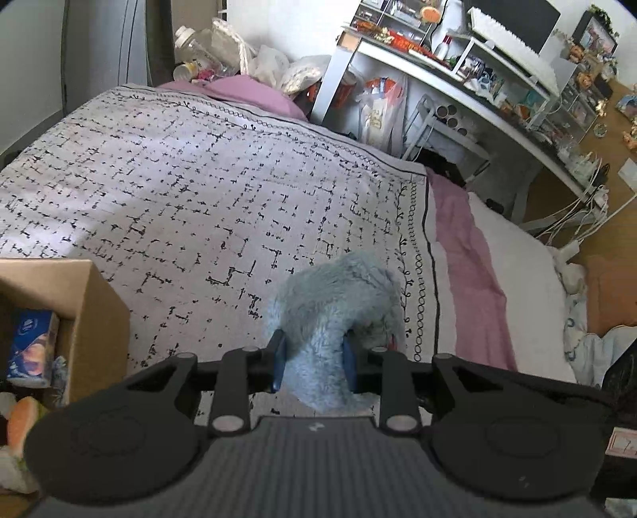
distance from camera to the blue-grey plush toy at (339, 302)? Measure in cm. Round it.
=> Roughly 14 centimeters.
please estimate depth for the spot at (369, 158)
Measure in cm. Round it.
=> About 55 centimeters.
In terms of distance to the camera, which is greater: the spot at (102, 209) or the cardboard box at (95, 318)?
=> I'd go with the spot at (102, 209).
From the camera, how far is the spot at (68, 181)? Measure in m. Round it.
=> Its depth is about 0.31 meters.
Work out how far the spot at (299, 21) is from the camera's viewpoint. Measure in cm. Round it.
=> I'd say 75 centimeters.
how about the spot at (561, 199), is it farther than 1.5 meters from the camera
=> No
